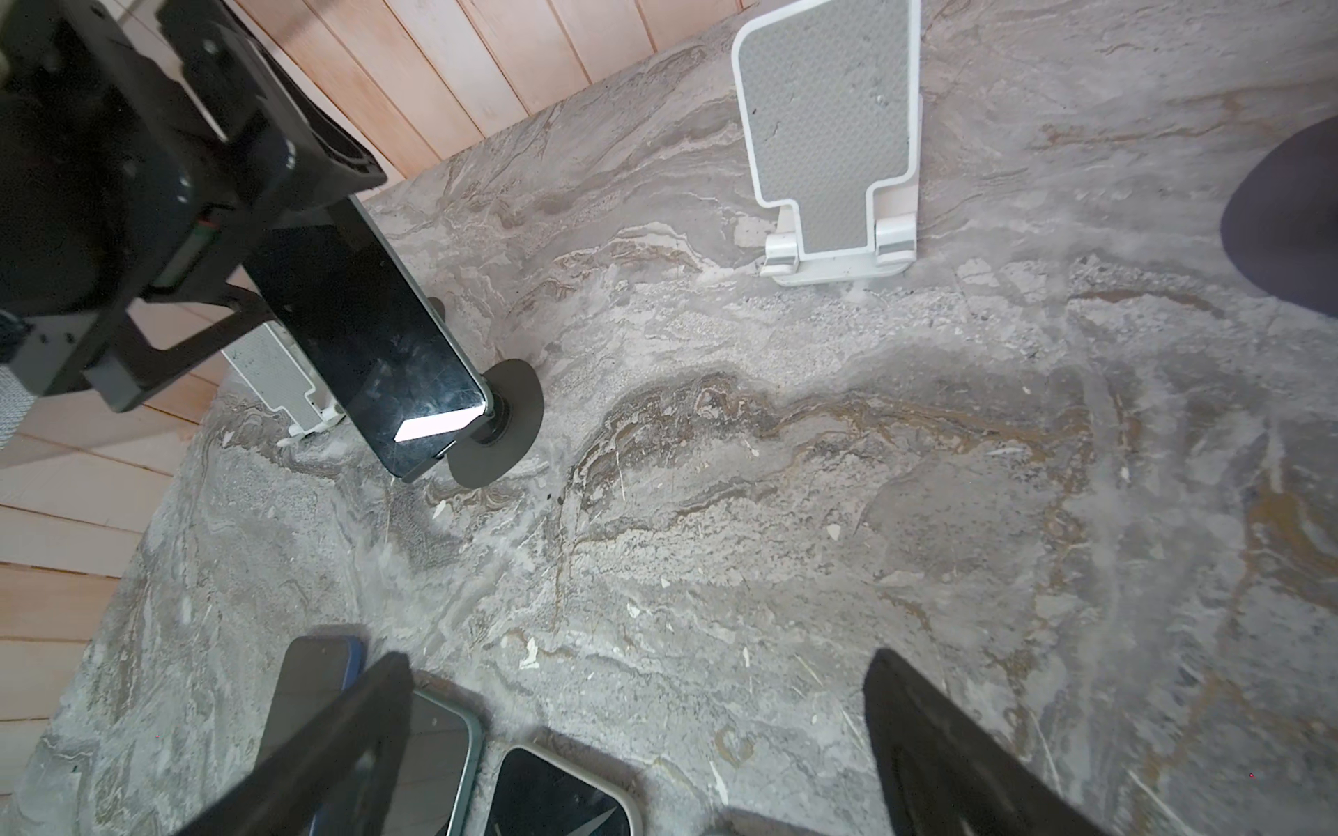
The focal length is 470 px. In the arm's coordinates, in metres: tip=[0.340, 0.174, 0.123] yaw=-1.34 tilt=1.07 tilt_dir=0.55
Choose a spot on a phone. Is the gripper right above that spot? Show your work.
Phone: at (550, 799)
Going straight down, the gripper lands at: (771, 683)
Error right in the picture: about -0.093 m
Error up in the picture: about -0.038 m
Picture right, in the arm's axes = (cos(yaw), sin(yaw)) = (cos(-1.34), sin(-1.34)) = (0.229, -0.973)
Picture up, in the arm's axes = (-sin(yaw), cos(yaw)) = (0.973, 0.229)
Move = error right * picture right + error up * picture up = -0.093 * (0.229, -0.973) + (-0.038) * (0.973, 0.229) = (-0.058, 0.082) m
Target = tip + move = (0.340, 0.174) + (-0.058, 0.082) = (0.282, 0.256) m
Length of the move = sqrt((-0.058)^2 + 0.082^2) = 0.100 m
Lined up (within 0.02 m)? 0.100 >= 0.02, so no
